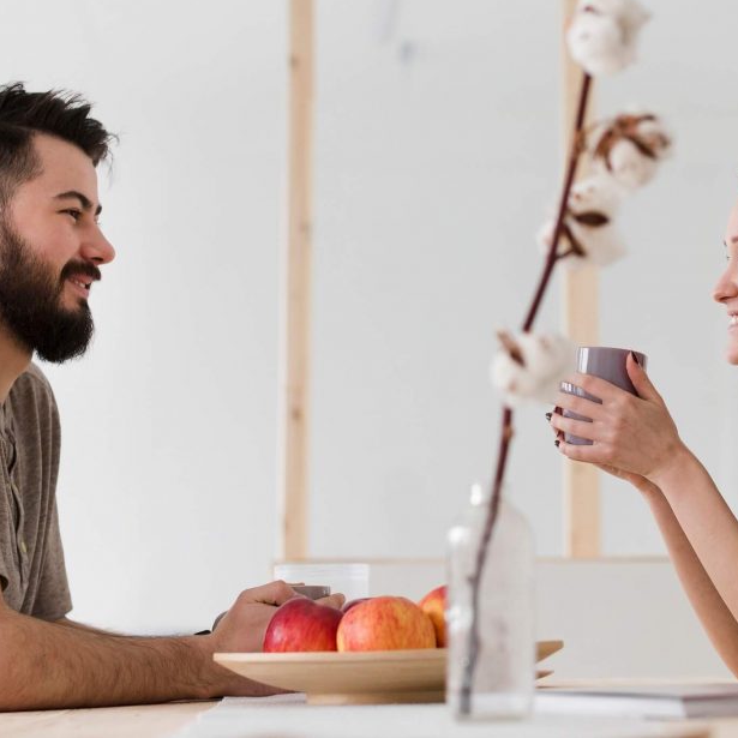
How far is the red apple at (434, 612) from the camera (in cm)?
123.4
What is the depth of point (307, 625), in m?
1.205
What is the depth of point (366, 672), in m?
1.133
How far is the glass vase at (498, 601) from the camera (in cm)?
84.7
